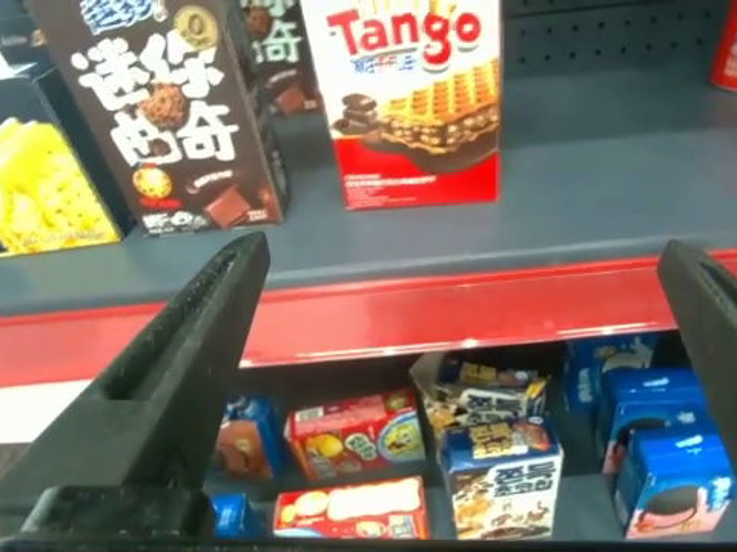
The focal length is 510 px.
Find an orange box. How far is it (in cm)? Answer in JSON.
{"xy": [350, 436], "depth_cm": 58.7}
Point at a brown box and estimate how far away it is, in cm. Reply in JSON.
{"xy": [152, 55], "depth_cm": 25.0}
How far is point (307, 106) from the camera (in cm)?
45.8
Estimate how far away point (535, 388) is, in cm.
52.4
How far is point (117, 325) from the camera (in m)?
0.283
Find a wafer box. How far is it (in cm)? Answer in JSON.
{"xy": [404, 52], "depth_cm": 25.9}
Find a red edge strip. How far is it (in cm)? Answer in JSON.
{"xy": [409, 315], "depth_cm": 27.7}
